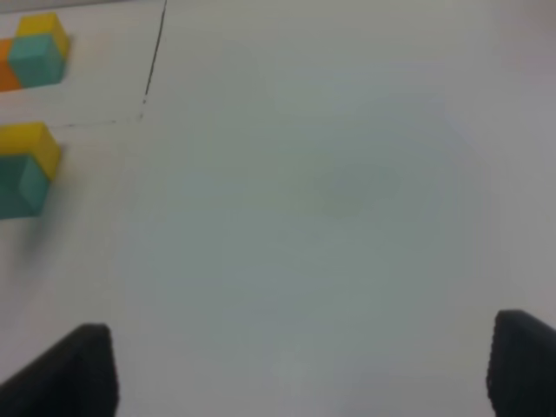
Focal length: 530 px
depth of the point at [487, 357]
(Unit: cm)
In camera coordinates, the point at [487, 357] has a depth of 34.3 cm.

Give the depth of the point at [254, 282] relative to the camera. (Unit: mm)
Measured from the camera, the point at [254, 282] is 387 mm away.

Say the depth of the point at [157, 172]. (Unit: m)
Measured from the camera, the point at [157, 172] is 0.460 m away.

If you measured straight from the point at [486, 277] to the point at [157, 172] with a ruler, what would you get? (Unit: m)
Going straight from the point at [486, 277] to the point at [157, 172] covers 0.277 m.

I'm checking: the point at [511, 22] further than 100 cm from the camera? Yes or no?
no

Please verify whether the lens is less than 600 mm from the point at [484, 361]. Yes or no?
yes

